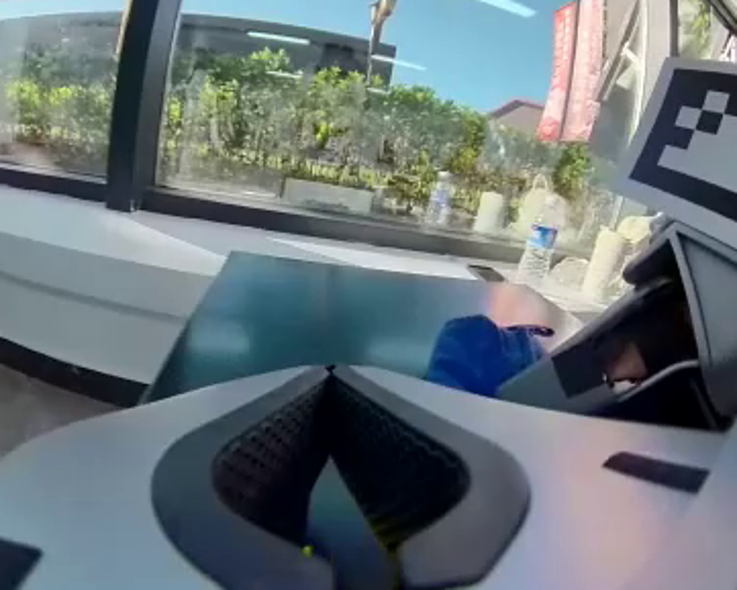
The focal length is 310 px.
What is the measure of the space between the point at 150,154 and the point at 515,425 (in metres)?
0.890

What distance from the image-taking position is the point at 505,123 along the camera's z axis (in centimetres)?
86.2

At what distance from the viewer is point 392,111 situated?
2.525ft

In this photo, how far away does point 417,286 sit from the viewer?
37.5 cm

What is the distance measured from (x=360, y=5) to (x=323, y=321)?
0.866m

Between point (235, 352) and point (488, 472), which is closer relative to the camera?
point (488, 472)

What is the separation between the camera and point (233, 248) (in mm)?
597

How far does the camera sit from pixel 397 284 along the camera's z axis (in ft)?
1.205

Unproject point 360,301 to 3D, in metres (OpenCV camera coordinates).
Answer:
(-0.008, 0.006, 0.314)

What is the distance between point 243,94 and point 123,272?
0.557 metres

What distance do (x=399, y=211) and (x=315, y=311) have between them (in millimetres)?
710

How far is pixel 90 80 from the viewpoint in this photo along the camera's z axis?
1.681 feet

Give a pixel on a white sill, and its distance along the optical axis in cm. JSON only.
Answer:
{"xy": [45, 241], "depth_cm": 38.3}

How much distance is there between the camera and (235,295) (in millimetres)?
264

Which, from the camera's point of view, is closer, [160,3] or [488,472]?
[488,472]

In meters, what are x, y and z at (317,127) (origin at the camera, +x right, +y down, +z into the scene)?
(-0.134, -0.454, 0.747)

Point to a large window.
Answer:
[350, 7]

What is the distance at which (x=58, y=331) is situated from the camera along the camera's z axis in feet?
1.562
